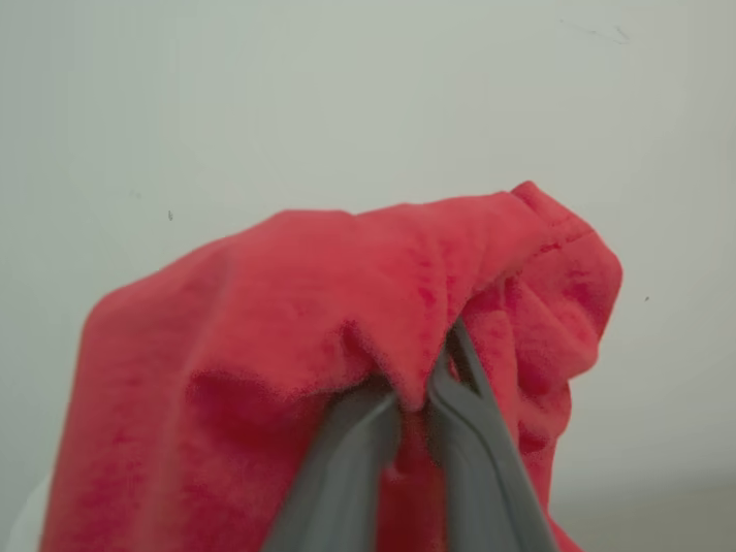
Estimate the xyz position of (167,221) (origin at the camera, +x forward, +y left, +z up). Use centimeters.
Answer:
(48.0, 18.2, 5.0)

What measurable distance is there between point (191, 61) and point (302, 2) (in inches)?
4.32

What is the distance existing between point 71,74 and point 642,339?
2.150 feet

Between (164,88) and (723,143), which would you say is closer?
(164,88)

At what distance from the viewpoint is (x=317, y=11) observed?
0.455 metres

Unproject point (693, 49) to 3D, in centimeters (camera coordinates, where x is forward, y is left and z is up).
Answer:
(50.9, -35.1, 24.8)

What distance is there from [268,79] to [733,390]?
0.704 m

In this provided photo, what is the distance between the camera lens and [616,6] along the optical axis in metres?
0.487

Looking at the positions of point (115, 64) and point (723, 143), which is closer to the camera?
point (115, 64)

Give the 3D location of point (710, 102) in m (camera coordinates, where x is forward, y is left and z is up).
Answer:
(0.528, -0.385, 0.197)

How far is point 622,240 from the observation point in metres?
0.553

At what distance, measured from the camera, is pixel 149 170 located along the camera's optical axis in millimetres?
467

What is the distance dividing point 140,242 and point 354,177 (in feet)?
0.671

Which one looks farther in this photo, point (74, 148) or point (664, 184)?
point (664, 184)

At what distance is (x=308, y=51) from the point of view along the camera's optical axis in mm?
463

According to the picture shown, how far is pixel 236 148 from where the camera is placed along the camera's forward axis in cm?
47.4

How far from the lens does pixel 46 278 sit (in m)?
0.475

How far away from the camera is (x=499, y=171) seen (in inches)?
20.34

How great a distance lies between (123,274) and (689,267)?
0.624 metres

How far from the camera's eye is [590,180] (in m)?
0.534

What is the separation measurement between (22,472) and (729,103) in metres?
0.844
